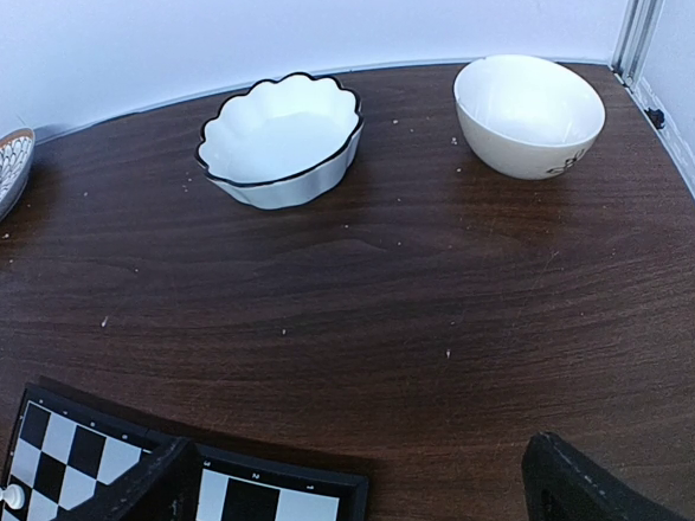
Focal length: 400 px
Input: The scalloped white bowl at pixel (282, 141) is how far from the camera? No need to be exact. Reply in plain English.
Output: The scalloped white bowl at pixel (282, 141) sits about 348 millimetres away.
Input: I want to know how far the spot at pixel (486, 43) is from the camera. No need to be exact. Reply in plain English.
Output: 401 millimetres from the camera.
Input: What is the true 3D distance from the scalloped white bowl at pixel (282, 141) to the plain cream bowl at pixel (528, 114)? No need to be exact. Reply in plain English.
Output: Best guess: 218 millimetres.
Input: What distance separates the plain cream bowl at pixel (528, 114) from the camera? No need to be exact. Reply in plain English.
Output: Maybe 301 millimetres.
Input: What depth would a depth sensor at the camera report for the spot at pixel (571, 379)? No need to be exact. Reply in plain English.
Output: It's 214 millimetres away.
Input: What is the distance between the camera and the spot at pixel (552, 278)? No need to be exact. Reply in plain English.
Output: The depth is 251 millimetres.
